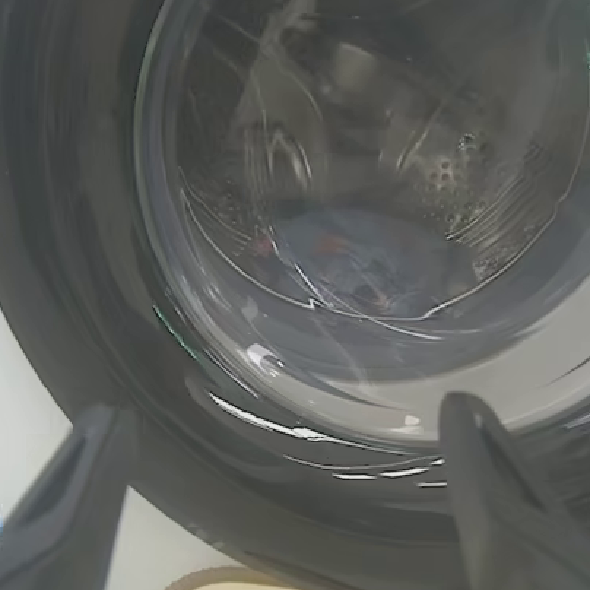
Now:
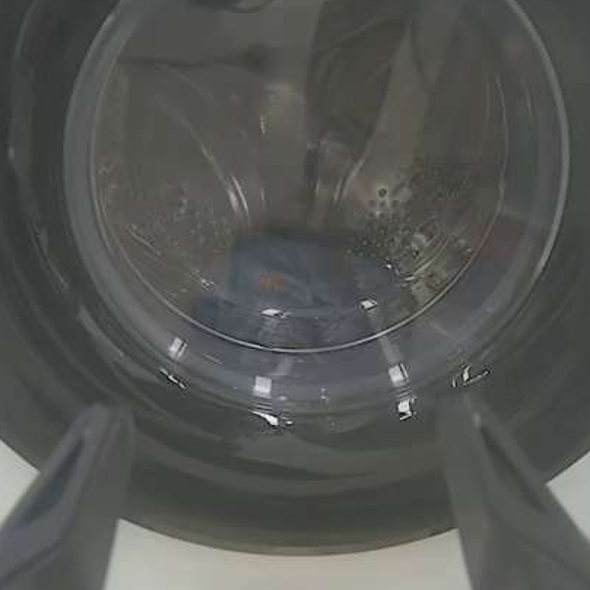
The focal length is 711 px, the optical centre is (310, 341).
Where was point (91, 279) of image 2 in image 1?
[160, 228]
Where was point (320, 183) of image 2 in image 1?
[383, 151]
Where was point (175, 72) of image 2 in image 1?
[257, 23]
